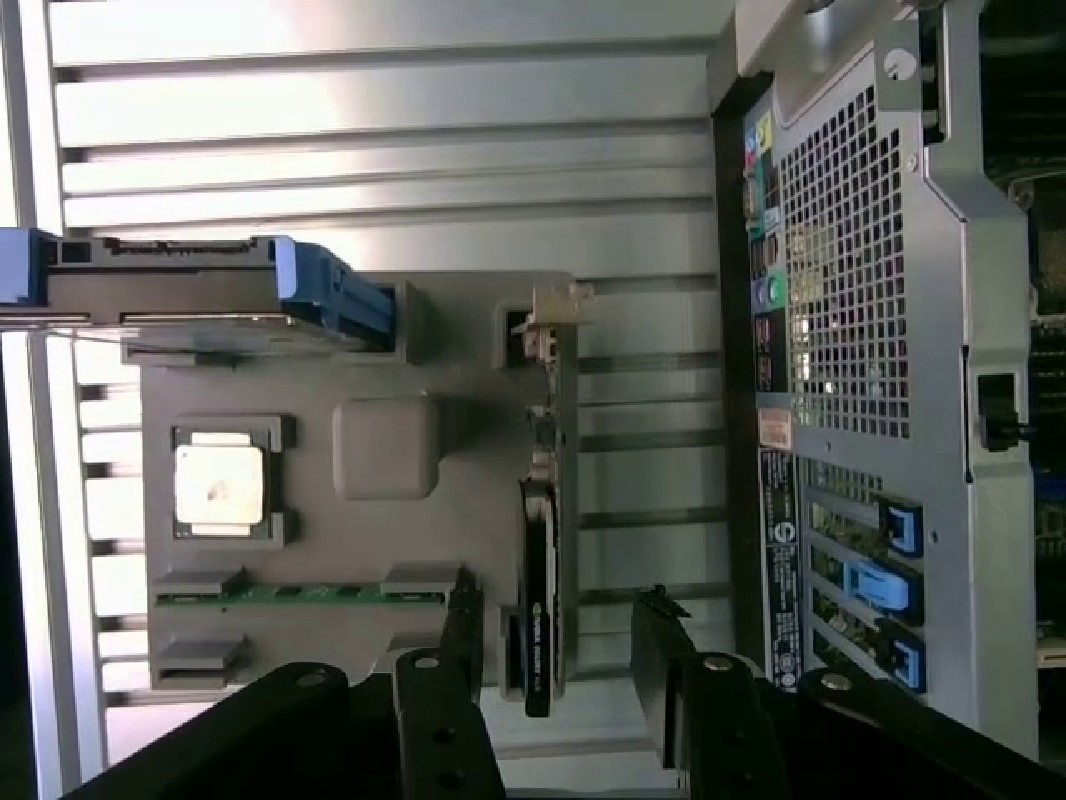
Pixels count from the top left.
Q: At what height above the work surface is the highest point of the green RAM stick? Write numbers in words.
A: Three centimetres
